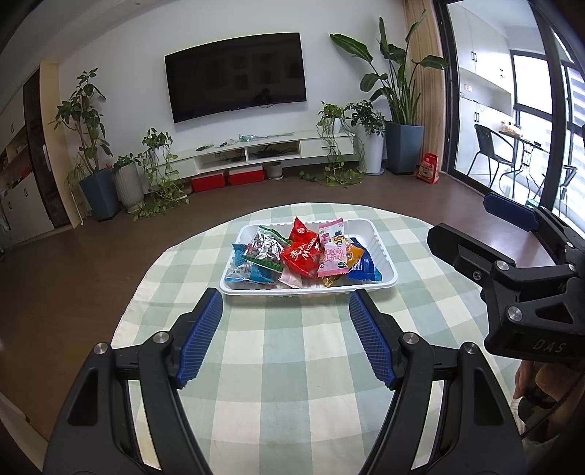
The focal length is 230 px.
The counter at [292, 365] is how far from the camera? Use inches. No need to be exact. 11 in.
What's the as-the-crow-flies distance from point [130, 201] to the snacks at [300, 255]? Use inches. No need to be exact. 94 in.
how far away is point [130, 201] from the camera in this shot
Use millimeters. 2022 mm.
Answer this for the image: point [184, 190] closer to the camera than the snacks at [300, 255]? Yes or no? No.
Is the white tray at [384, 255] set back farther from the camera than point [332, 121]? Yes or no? No.
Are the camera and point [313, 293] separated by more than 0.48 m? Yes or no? No.
